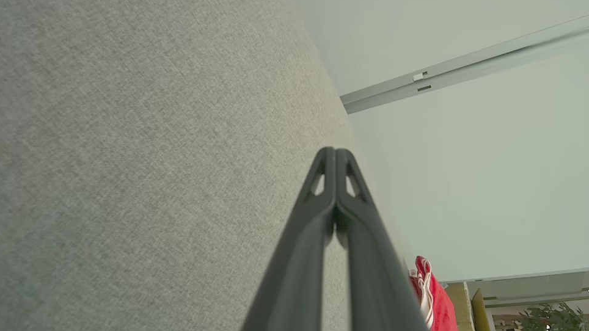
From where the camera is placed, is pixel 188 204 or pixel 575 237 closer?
pixel 188 204

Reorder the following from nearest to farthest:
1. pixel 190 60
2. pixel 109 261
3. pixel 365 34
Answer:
pixel 109 261 → pixel 190 60 → pixel 365 34

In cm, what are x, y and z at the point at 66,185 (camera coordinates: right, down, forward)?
(-9.2, 0.8, 12.9)

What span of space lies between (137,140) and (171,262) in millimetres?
64

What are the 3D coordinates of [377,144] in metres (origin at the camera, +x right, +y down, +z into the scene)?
(0.249, -0.062, 0.872)

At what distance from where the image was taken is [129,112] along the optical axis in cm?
15.4

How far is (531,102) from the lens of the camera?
2.139 ft

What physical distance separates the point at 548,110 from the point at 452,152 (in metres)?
0.251

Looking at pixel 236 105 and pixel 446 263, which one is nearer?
pixel 236 105

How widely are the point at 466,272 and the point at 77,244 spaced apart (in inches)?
54.13

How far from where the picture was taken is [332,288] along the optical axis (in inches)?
11.19

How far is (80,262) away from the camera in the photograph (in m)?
0.130

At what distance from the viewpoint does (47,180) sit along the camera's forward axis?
0.124m

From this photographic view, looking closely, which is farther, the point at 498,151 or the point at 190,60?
the point at 498,151

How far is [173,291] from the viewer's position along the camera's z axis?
16.1 cm

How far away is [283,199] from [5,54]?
0.588 ft

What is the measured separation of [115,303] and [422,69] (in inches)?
28.99

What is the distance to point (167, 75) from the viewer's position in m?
0.174

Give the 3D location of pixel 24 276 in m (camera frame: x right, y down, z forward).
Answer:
(-0.097, 0.040, 0.116)

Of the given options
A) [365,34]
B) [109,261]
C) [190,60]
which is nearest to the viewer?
[109,261]

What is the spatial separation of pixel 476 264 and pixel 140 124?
131.3 cm

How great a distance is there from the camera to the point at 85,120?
0.448 feet

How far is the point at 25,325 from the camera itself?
0.115 m
